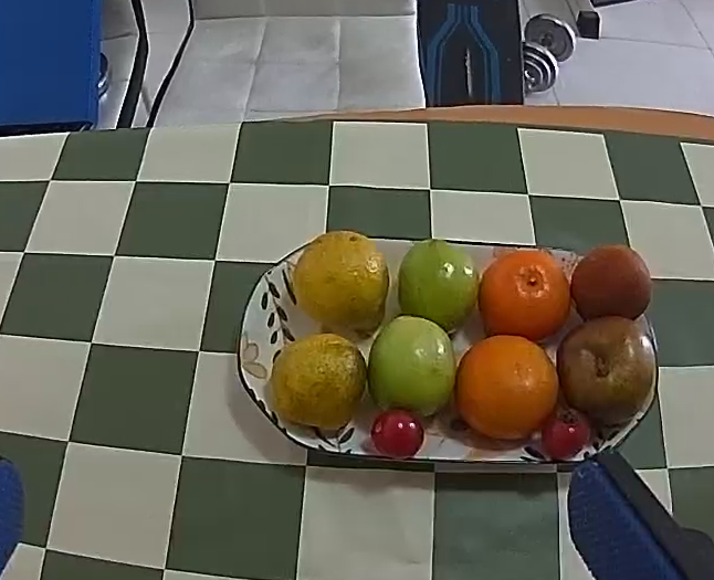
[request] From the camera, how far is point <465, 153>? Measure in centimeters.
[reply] Point <465, 153> sits about 55.6 cm away.
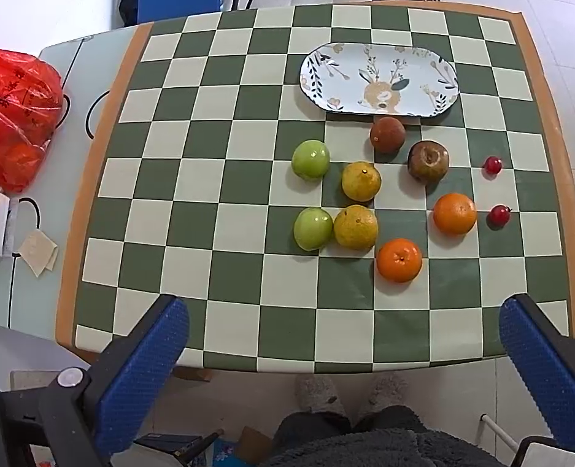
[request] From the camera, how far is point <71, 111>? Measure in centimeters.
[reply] Point <71, 111> sits about 68.4 cm away.
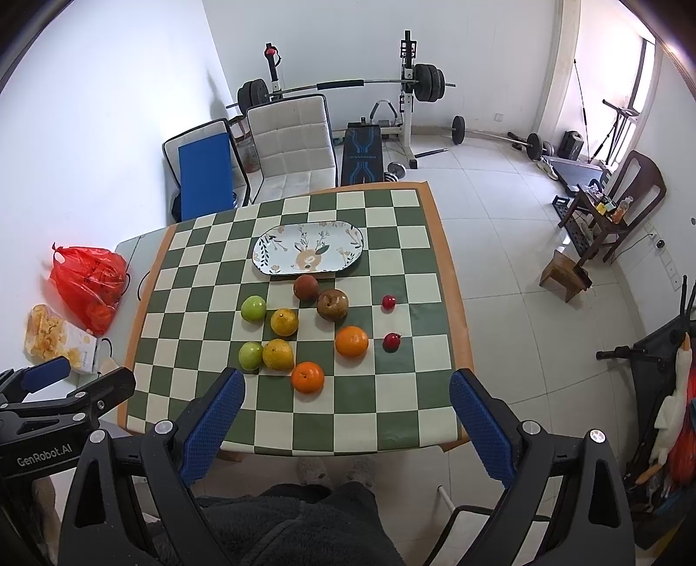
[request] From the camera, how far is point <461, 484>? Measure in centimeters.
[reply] Point <461, 484> sits about 90.1 cm away.
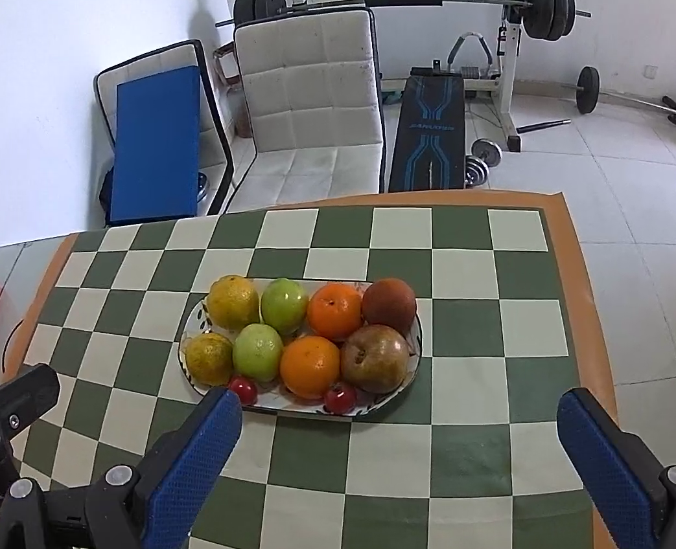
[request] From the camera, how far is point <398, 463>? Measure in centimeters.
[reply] Point <398, 463> sits about 35.4 cm away.
